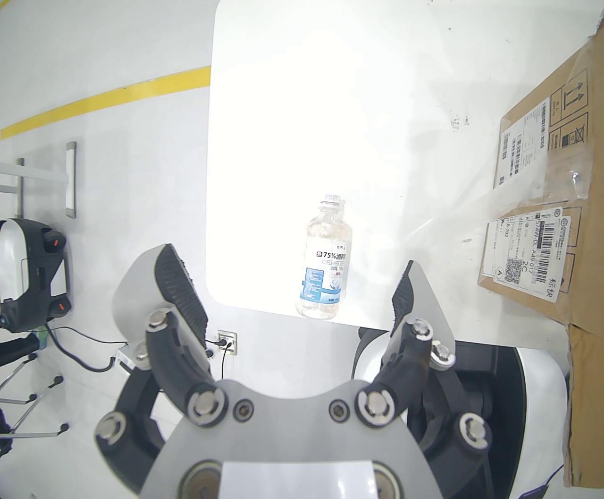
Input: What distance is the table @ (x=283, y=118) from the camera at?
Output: 37.1 cm from the camera.
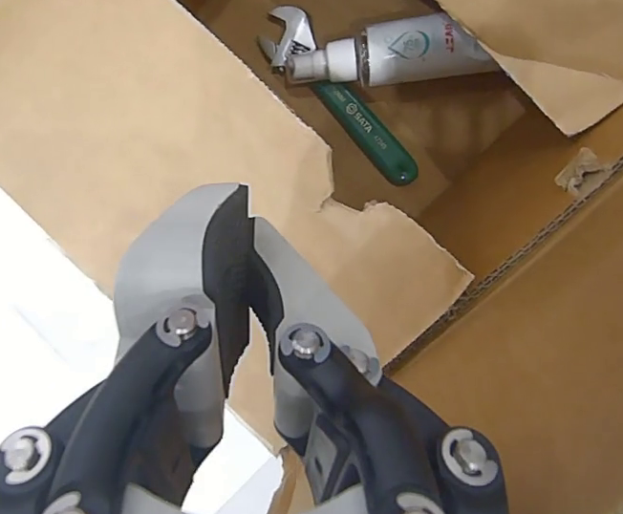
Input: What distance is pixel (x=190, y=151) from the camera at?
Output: 18.4 cm from the camera.
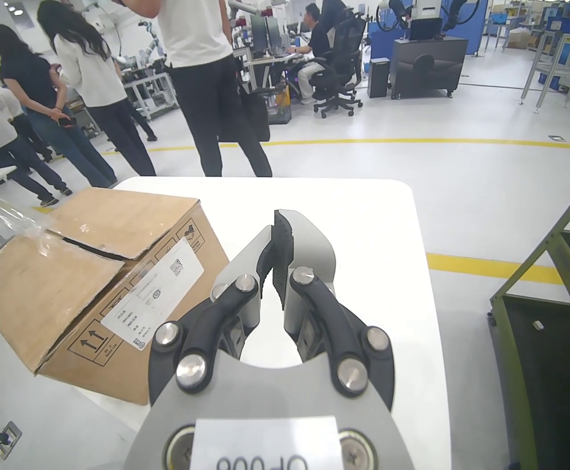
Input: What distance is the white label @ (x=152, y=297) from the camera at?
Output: 25.9 cm from the camera.
